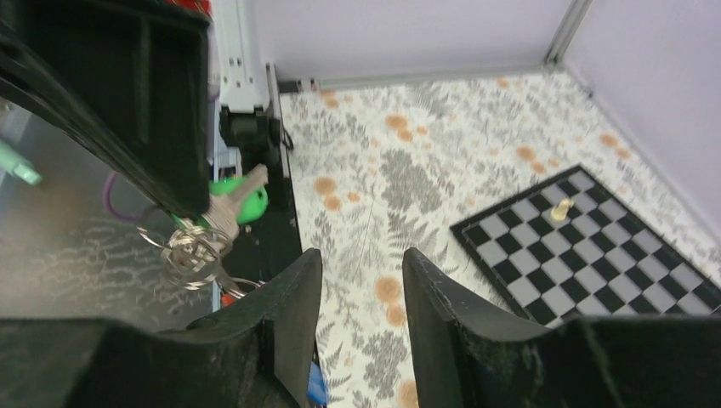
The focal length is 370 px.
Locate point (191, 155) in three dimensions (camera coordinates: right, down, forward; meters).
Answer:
(-0.074, -0.022, 0.158)

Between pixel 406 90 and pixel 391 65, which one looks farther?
pixel 391 65

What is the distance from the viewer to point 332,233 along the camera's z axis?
588 millimetres

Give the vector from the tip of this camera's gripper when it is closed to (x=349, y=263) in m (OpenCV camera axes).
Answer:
(-0.021, 0.066, 0.410)

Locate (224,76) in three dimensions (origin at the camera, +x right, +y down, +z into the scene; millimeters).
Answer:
(-187, -175, 489)

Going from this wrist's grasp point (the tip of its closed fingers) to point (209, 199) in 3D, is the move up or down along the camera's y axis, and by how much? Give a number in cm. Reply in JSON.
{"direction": "up", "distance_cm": 2.2}

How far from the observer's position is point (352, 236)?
588 mm

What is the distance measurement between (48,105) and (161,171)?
0.154 feet

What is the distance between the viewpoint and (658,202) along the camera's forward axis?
67.8cm

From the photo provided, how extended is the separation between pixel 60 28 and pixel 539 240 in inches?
23.93

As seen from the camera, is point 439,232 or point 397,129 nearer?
point 439,232

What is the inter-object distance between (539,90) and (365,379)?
0.75 m

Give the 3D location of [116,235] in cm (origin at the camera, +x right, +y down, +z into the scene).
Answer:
(-37.6, 4.2, 55.5)

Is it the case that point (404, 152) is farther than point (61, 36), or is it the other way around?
point (404, 152)

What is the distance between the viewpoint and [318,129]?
72.2 centimetres

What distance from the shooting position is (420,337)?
10.2cm

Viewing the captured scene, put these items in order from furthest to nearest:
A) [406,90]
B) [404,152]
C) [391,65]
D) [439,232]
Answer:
[391,65], [406,90], [404,152], [439,232]

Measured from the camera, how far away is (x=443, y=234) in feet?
1.98

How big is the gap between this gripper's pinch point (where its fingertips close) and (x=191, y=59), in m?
0.11

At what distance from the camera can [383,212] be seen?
619mm

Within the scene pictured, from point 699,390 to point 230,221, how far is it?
0.17m

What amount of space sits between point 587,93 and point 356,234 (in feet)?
2.25

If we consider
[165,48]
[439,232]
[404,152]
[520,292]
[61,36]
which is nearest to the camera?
[61,36]

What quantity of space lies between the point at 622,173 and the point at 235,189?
2.578ft

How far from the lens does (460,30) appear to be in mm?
861

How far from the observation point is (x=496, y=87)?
0.85 m

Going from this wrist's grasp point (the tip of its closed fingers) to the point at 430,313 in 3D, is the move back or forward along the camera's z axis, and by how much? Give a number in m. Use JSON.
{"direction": "back", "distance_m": 0.062}
